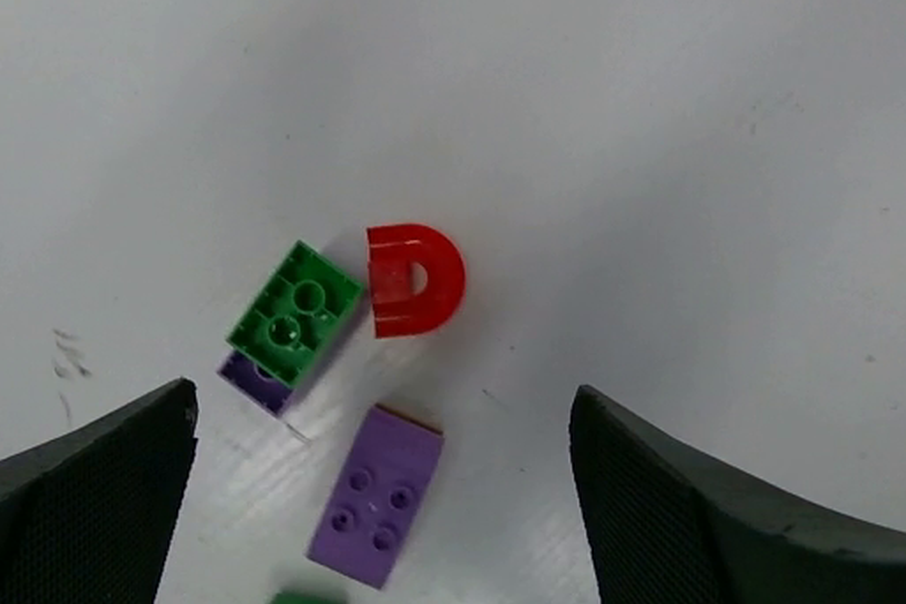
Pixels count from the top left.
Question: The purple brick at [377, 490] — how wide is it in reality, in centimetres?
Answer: Close to 3.1 cm.

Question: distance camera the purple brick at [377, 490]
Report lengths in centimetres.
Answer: That's 25.0 cm.

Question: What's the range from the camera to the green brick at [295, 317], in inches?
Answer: I'd estimate 10.4 in.

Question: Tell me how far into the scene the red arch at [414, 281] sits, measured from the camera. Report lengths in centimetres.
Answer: The camera is 29.5 cm from the red arch at [414, 281].

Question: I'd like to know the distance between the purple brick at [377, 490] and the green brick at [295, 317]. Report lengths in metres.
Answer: That's roughly 0.072 m.

